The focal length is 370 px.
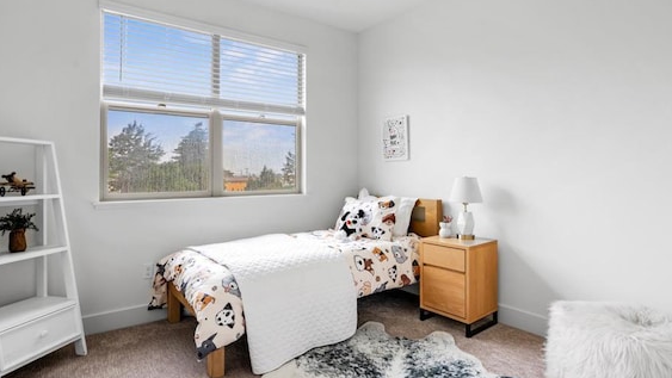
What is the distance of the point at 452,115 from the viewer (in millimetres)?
3102

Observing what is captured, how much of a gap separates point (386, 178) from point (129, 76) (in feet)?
7.85

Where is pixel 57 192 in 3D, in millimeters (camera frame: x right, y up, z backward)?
(-1717, -22, -2210)

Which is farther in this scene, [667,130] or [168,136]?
[168,136]

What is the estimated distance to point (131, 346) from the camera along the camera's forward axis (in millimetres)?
2345

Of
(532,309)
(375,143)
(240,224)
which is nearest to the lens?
(532,309)

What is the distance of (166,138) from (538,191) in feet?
9.14

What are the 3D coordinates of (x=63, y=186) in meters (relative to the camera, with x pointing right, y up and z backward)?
(-1.83, 0.02, -2.40)

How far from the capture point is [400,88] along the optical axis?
353 cm

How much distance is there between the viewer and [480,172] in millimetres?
2916

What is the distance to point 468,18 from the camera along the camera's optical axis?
2959mm

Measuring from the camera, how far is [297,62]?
3615mm

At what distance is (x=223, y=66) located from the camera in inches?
123

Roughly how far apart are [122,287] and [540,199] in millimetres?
3006

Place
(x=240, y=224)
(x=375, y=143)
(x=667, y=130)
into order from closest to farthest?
(x=667, y=130) < (x=240, y=224) < (x=375, y=143)

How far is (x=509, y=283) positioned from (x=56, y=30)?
3.59m

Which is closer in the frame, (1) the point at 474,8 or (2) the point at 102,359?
(2) the point at 102,359

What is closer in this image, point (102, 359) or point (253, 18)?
point (102, 359)

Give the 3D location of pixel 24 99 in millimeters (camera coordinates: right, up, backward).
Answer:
(-1985, 570, -2261)

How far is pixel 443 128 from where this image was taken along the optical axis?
3171 mm

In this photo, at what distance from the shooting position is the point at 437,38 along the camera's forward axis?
3200 mm

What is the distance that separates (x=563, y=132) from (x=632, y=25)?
67 centimetres

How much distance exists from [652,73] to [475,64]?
1.09 metres
